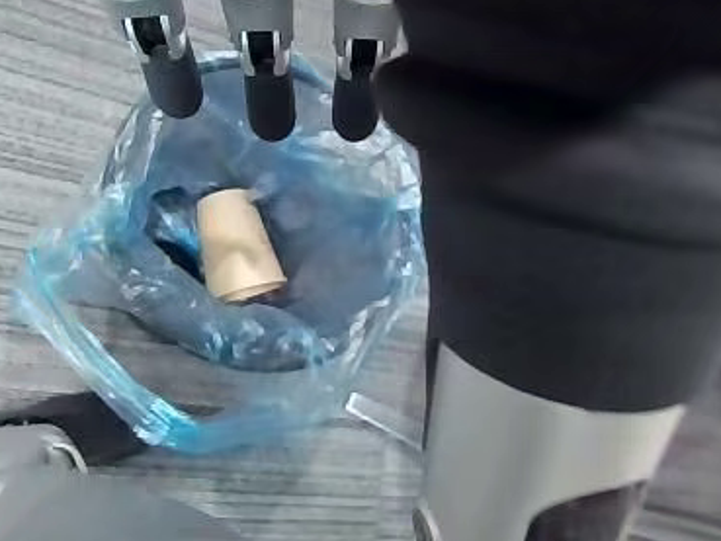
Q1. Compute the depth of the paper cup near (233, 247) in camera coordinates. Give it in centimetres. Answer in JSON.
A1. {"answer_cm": 52.9}

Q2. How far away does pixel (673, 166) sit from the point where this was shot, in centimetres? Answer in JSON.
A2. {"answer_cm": 5.4}

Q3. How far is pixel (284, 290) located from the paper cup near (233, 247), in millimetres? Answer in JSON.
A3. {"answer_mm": 60}

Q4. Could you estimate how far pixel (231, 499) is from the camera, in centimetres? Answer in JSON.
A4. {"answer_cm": 61.9}

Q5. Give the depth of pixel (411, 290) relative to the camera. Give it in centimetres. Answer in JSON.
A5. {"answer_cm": 45.4}

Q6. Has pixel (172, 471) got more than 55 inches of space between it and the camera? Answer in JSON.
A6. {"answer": false}

